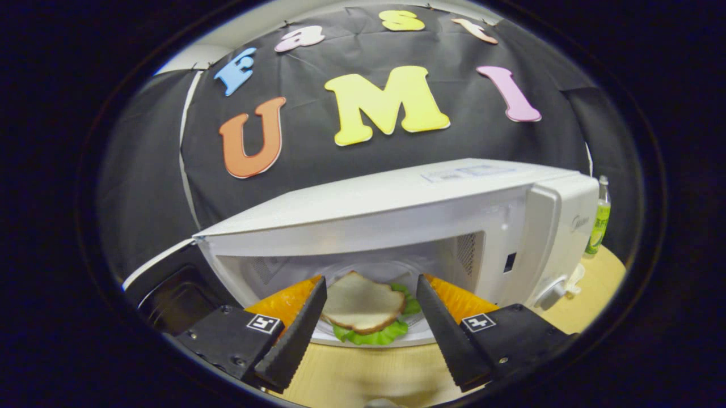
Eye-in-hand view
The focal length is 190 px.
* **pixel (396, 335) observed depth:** 8 in
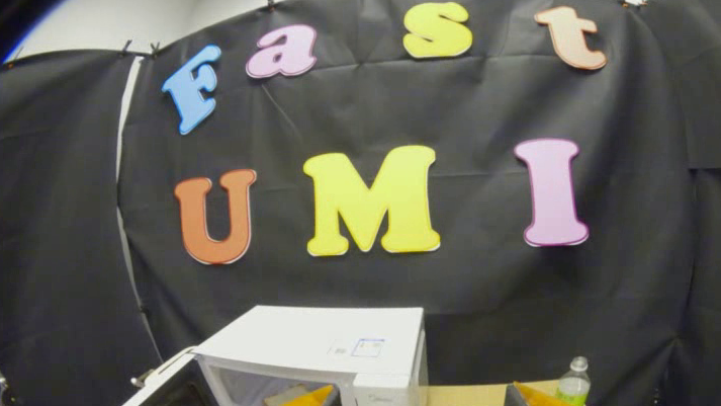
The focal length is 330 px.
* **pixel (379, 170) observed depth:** 34 in
